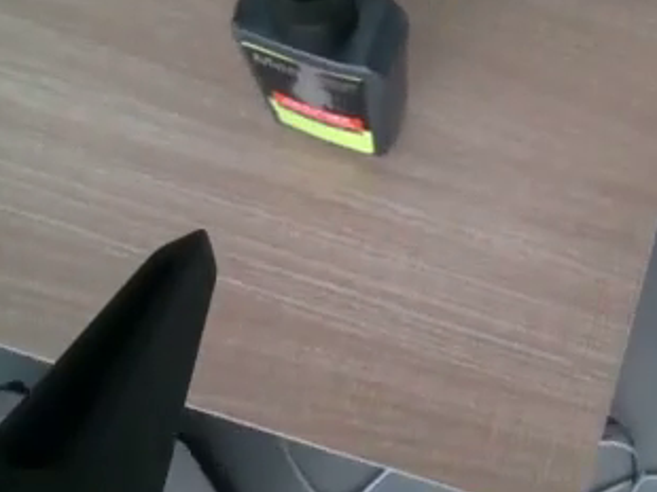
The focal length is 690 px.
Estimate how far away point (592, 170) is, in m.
0.360
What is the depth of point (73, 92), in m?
0.354
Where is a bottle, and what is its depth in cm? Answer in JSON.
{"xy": [316, 24], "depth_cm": 24.2}
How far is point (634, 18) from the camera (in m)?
0.375
